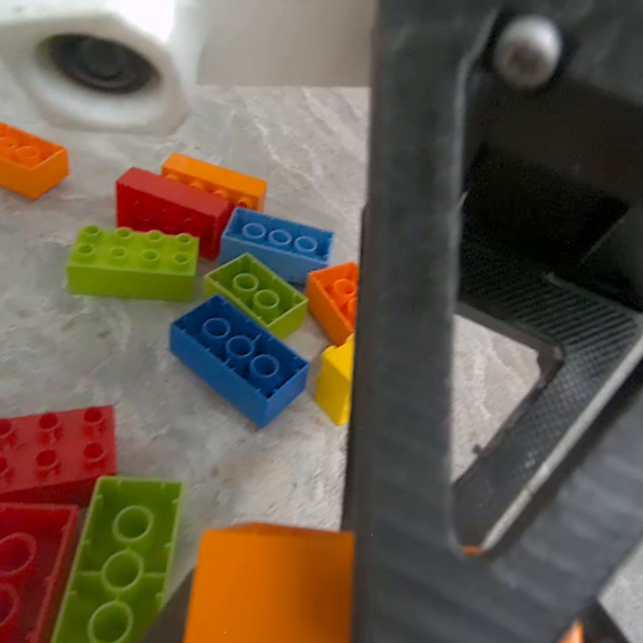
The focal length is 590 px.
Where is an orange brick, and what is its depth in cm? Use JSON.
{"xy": [9, 157], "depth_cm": 34.9}
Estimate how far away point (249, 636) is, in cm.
6.9
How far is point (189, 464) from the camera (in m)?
0.254
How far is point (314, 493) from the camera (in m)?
0.253
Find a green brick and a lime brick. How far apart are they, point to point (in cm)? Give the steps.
Green brick: at (120, 573), depth ≈ 20.8 cm
Lime brick: at (126, 264), depth ≈ 30.7 cm
Difference in the image plane ≈ 10.6 cm
Depth difference = 30.7 - 20.8 = 9.9 cm
Straight-line distance = sqrt(difference in the image plane^2 + depth difference^2) = sqrt(10.6^2 + 9.9^2) = 14.5 cm
